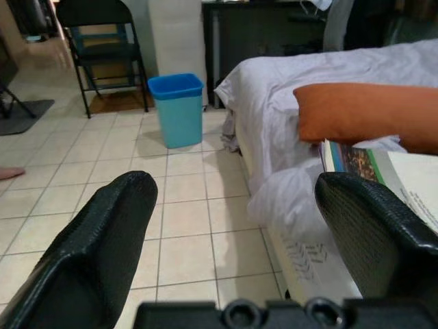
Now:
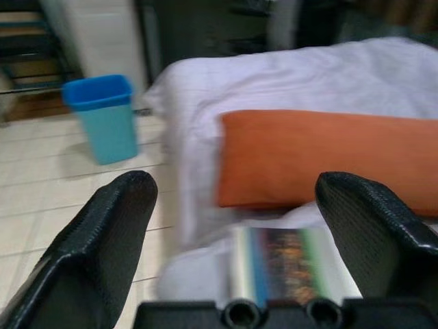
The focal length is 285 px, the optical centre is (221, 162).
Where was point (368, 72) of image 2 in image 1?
[417, 66]
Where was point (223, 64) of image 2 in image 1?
[286, 61]
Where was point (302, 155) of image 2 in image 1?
[366, 108]
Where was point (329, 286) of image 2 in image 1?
[389, 180]
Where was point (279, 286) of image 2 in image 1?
[355, 175]
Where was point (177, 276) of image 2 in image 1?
[276, 183]
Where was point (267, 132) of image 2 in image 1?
[338, 95]
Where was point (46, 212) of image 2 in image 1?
hidden
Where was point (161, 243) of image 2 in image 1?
[227, 208]
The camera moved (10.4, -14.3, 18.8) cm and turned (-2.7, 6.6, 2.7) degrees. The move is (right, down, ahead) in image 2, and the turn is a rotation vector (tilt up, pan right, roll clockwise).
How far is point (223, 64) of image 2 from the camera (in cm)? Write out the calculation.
In image 1: (286, 61)
Lens distortion: small
Corrected for the turn = (286, 61) rotated by (2.7, -6.6, -2.7) degrees = (248, 45)
Shift in x = 248 - 223 = 25 px
Pixels from centre = 248 - 221 = 27 px
Depth = (focal length * move right - pixels from centre * move ahead) / shift = (285 * 10.4 - 27 * 18.8) / 25 = (2964 - 507.6) / 25 = 2456.4 / 25 = 98.3 cm
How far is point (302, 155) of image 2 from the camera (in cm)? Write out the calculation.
In image 1: (366, 108)
Lens distortion: small
Corrected for the turn = (366, 108) rotated by (2.7, -6.6, -2.7) degrees = (325, 91)
Shift in y = 91 - 155 = -64 px
Pixels from centre = 91 - 162 = -71 px
Depth = (focal length * move down - pixels from centre * move ahead) / shift = (285 * (-14.3) - (-71) * 18.8) / (-64) = (-4075.5 - (-1334.8)) / (-64) = -2740.7 / (-64) = 42.8 cm
